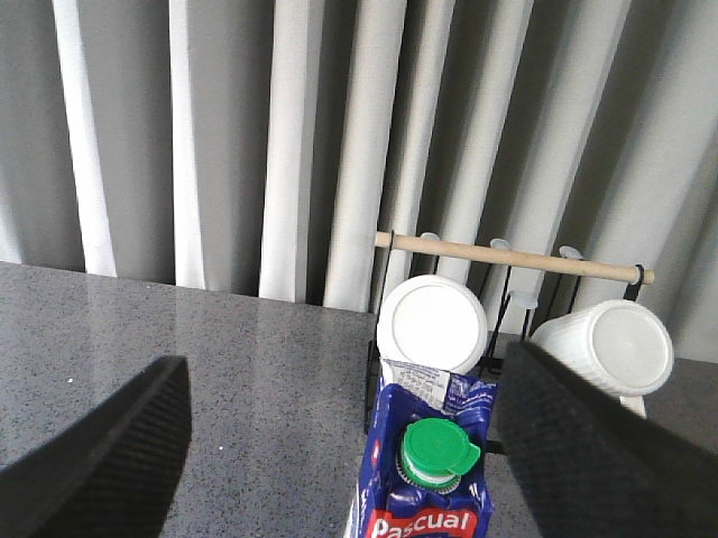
Which side of the green cap at [440, 454], right or left as the camera sees it, would you poke so that it slides closer to the cup?
Answer:
left
Which direction, left or right as seen in the image, should the green cap at [440, 454] be nudged to get it farther from the cup?
Answer:
left
For which would a laser rangefinder at the camera measure a longer light flight time: the green cap at [440, 454] or the cup?
Answer:
the cup
